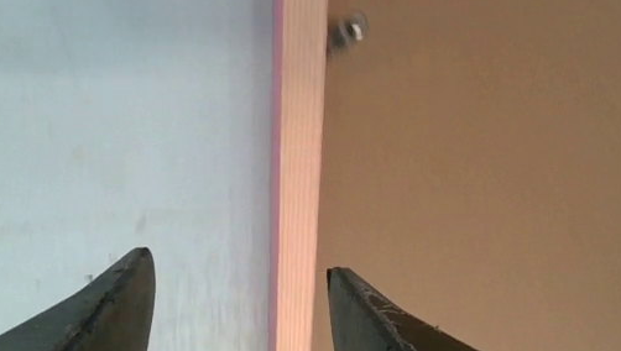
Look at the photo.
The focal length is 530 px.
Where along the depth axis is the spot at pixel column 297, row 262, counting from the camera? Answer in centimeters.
21.6
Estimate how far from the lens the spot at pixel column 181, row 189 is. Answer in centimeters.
20.4
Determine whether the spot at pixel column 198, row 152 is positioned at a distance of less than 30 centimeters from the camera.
yes
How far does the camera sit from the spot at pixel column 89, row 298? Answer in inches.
4.1
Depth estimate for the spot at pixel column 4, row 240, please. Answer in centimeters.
19.4
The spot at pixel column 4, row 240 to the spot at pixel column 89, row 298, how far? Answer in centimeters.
11.6
